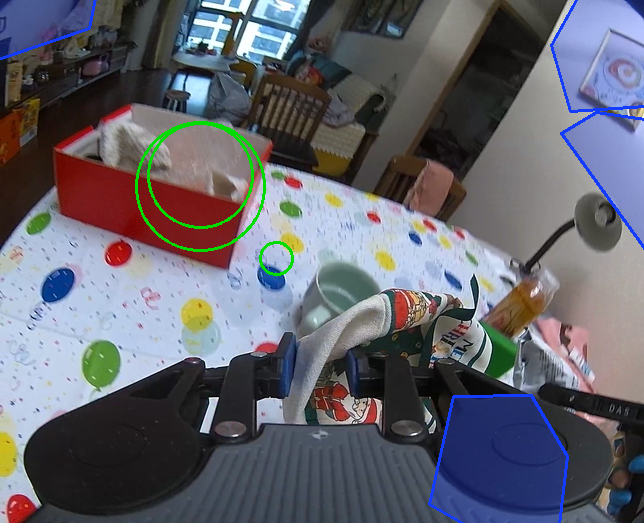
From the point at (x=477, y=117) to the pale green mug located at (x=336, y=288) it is 3754 millimetres.
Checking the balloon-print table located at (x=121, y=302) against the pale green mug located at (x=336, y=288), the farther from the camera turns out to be the pale green mug.
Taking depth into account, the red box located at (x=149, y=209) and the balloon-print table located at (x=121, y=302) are 110 millimetres apart.
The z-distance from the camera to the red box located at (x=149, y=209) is 305 millimetres.
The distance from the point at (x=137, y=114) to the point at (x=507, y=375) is 793 millimetres.
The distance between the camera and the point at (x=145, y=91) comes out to 2476 millimetres.
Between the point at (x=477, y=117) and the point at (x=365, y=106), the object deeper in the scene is the point at (x=477, y=117).
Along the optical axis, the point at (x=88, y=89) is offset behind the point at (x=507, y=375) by 1636 millimetres.
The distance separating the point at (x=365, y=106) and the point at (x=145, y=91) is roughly 2449 millimetres.
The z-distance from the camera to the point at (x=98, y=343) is 235 millimetres.
